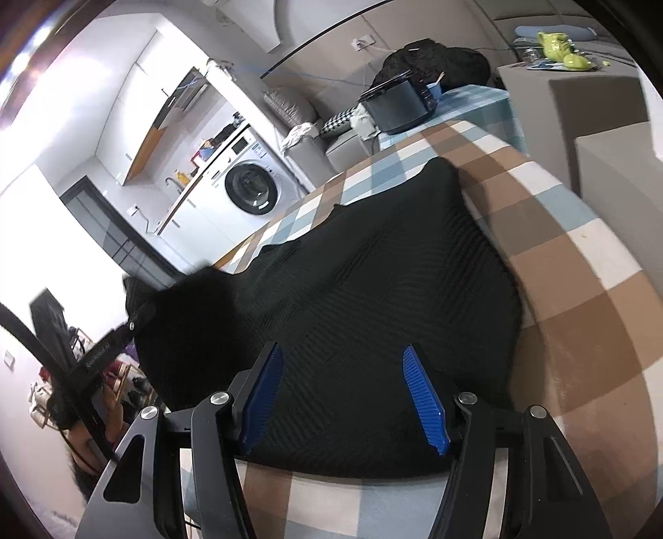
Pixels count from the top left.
In this image, the depth of the spot at <252, 151> is roughly 195.7 cm.
In this image, the depth of the spot at <289, 293> is roughly 32.3 cm.
In this image, the depth of the spot at <337, 236> is roughly 34.9 cm.
In this image, the depth of the spot at <211, 109> is roughly 221.5 cm.
In this image, the depth of the spot at <442, 146> is roughly 37.8 cm.
In this image, the depth of the spot at <487, 102> is roughly 63.9 cm.
The spot at <505, 372> lies at roughly 11.8 cm from the camera.
The real-world distance between the spot at <211, 109> and the spot at <337, 236> is approximately 316.9 cm.
